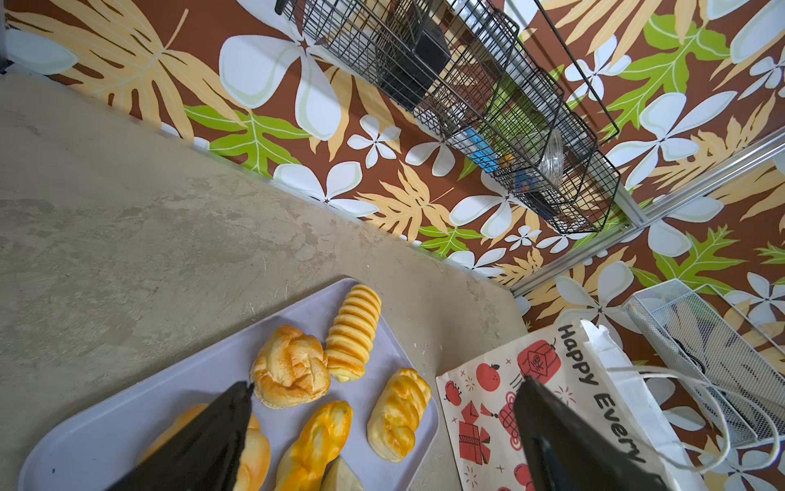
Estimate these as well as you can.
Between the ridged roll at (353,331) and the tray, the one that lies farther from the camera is the ridged roll.
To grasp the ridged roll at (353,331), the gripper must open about 6.4 centimeters.
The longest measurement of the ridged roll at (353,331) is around 14.1 centimeters.
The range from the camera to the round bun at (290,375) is 30.4 centimeters.
